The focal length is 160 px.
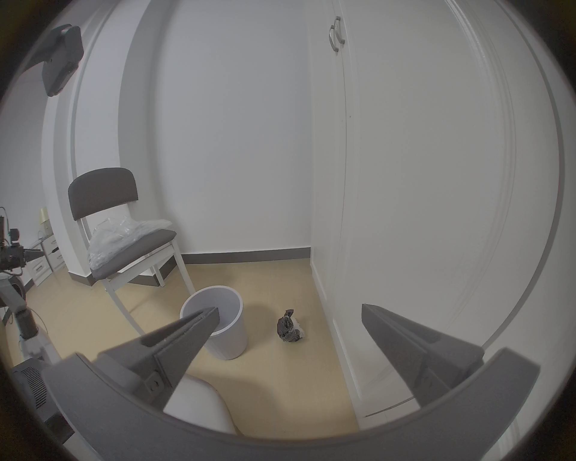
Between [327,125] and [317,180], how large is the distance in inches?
9.61

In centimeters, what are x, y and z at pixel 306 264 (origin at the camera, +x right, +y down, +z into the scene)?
(12.7, 24.3, 109.0)

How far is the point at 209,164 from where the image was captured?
0.86 metres

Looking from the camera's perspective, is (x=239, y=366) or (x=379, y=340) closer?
(x=379, y=340)

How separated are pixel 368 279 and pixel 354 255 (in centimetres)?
7.5

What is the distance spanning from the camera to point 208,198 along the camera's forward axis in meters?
0.94

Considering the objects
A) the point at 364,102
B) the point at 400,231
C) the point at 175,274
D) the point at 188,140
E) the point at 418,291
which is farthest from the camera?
the point at 175,274

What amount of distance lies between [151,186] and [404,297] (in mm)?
1349

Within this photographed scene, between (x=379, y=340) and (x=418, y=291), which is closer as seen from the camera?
(x=379, y=340)

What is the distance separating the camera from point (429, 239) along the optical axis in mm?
155

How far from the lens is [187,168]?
0.85 m

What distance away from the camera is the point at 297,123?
2.668 feet

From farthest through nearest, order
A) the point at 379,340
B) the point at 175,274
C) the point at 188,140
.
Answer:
the point at 175,274 → the point at 188,140 → the point at 379,340

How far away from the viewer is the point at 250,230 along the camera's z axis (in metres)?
1.05

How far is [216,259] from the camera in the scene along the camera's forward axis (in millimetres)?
1108

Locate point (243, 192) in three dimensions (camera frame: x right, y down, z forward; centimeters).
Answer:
(-28.2, -24.3, 94.7)

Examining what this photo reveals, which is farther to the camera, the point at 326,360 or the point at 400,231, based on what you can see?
the point at 326,360

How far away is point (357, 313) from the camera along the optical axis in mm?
349

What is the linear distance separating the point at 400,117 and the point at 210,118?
39.45 inches

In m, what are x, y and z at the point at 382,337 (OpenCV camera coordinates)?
(0.050, 0.056, 0.065)

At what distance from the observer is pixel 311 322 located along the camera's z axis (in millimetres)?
666

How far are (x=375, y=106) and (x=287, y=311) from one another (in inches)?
25.37

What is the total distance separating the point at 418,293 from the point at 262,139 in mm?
976
